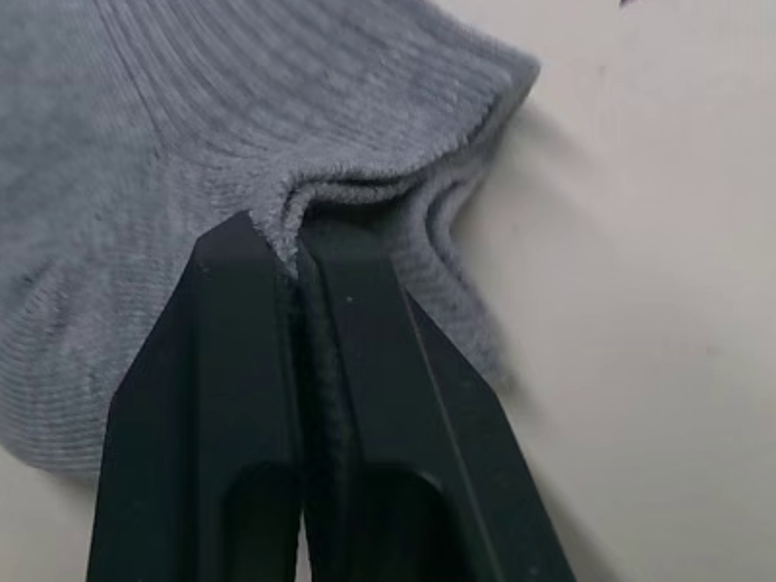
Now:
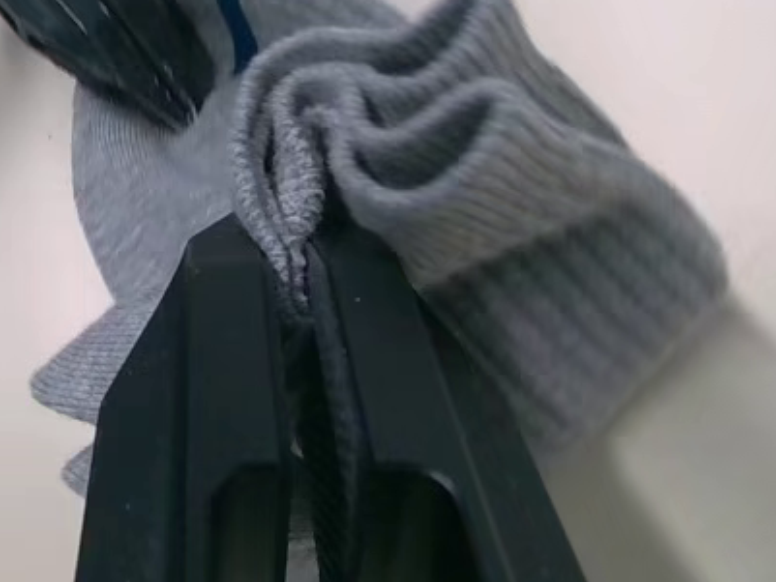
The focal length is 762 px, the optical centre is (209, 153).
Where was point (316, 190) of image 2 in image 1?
moved
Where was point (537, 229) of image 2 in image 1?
moved
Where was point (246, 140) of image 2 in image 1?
moved
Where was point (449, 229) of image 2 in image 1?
moved
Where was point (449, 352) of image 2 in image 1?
on the gripper
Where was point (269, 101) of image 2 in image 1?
moved
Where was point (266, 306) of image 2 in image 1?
on the gripper
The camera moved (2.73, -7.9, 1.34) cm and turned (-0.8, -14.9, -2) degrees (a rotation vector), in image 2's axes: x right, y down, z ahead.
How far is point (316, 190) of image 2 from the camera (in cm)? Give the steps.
In image 1: it moved, so can't triangulate
Depth by eye ≈ 8.1 cm
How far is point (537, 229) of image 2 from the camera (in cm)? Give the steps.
In image 1: it moved, so can't triangulate
Depth by eye ≈ 8.1 cm
